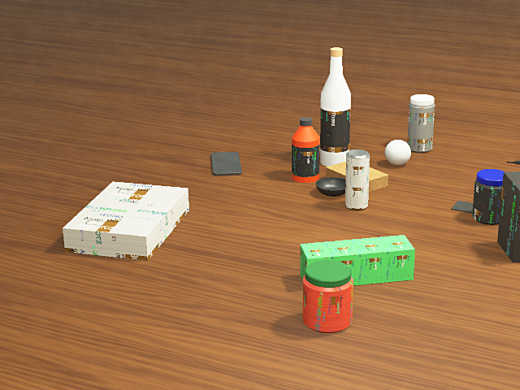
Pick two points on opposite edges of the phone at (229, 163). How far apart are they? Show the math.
Actual size ≈ 7.1 cm
Endpoints: (212, 164), (240, 163)
Size in pixels = √((240 − 212)² + (164 − 163)²) = 28 px
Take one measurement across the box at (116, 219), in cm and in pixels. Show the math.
Actual size ≈ 21.9 cm
Endpoints: (75, 216), (175, 225)
Size in pixels = √((175 − 75)² + (225 − 216)²) = 100 px
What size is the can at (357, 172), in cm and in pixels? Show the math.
Actual size ≈ 13.9 cm
Endpoints: (356, 210), (358, 150)
Size in pixels = √((358 − 356)² + (210 − 150)²) = 60 px
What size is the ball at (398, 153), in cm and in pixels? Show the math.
Actual size ≈ 6.4 cm
Endpoints: (398, 140), (398, 165)
Size in pixels = 165 − 140 = 25 px
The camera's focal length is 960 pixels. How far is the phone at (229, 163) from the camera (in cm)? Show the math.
Depth = focal length × actual size / size in pixels = 960 × 7.1 / 28 = 243.4 cm
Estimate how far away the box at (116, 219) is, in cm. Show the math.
Depth = focal length × actual size / size in pixels = 960 × 21.9 / 100 = 210.2 cm
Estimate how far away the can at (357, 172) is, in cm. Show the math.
Depth = focal length × actual size / size in pixels = 960 × 13.9 / 60 = 222.4 cm
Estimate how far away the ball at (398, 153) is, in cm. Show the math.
Depth = focal length × actual size / size in pixels = 960 × 6.4 / 25 = 245.8 cm
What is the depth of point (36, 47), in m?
3.707
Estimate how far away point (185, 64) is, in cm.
343.9
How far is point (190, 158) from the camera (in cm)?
254.4
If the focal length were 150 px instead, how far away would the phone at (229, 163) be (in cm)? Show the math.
Depth = focal length × actual size / size in pixels = 150 × 7.1 / 28 = 38.0 cm
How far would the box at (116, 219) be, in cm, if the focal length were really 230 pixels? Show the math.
Depth = focal length × actual size / size in pixels = 230 × 21.9 / 100 = 50.4 cm
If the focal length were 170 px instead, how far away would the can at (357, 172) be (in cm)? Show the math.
Depth = focal length × actual size / size in pixels = 170 × 13.9 / 60 = 39.4 cm
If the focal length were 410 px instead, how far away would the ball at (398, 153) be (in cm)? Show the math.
Depth = focal length × actual size / size in pixels = 410 × 6.4 / 25 = 105.0 cm
